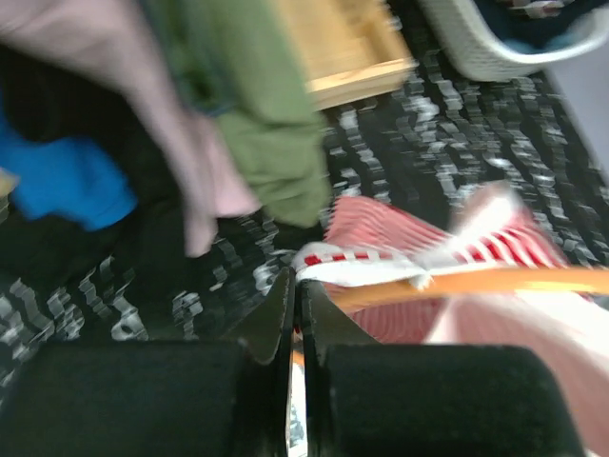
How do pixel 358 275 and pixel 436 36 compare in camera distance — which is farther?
pixel 436 36

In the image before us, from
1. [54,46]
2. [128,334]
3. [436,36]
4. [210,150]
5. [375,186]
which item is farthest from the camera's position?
[436,36]

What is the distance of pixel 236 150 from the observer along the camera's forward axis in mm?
381

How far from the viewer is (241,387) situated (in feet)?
0.121

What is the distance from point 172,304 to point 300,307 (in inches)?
13.64

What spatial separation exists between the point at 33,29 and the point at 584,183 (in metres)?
0.703

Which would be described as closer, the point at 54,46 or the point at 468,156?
the point at 54,46

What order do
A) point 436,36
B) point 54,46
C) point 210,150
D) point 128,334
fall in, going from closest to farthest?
point 54,46, point 210,150, point 128,334, point 436,36

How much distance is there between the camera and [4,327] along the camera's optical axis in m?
0.378

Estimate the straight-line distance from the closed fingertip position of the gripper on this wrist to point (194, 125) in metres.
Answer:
0.206

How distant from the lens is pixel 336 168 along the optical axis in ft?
1.637

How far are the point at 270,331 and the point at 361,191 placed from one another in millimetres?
429

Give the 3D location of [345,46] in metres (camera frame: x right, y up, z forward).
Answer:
(0.059, 0.274, 0.544)

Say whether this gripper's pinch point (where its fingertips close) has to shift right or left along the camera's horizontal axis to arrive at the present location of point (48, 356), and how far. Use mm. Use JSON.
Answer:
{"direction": "left", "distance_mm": 21}

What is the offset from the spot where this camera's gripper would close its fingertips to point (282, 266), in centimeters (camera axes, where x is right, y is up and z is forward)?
(-2.7, -2.2, 30.2)

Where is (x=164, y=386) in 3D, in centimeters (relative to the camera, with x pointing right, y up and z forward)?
(-1.2, -1.3, 3.1)

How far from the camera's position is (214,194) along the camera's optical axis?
383 millimetres

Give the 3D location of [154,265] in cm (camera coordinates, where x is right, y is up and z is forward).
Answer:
(-15.8, -3.5, 38.6)

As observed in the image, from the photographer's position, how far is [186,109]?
0.929 feet

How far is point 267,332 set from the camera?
3.27 inches

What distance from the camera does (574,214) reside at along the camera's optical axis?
562 millimetres

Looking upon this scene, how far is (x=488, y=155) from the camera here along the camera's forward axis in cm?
55.6

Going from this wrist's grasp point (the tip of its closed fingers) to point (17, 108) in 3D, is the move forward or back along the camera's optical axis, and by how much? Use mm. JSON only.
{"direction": "forward", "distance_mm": 76}

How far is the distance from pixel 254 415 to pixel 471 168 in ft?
1.865

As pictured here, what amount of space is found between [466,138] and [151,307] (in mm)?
493

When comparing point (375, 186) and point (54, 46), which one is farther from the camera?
point (375, 186)

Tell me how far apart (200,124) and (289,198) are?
0.161m
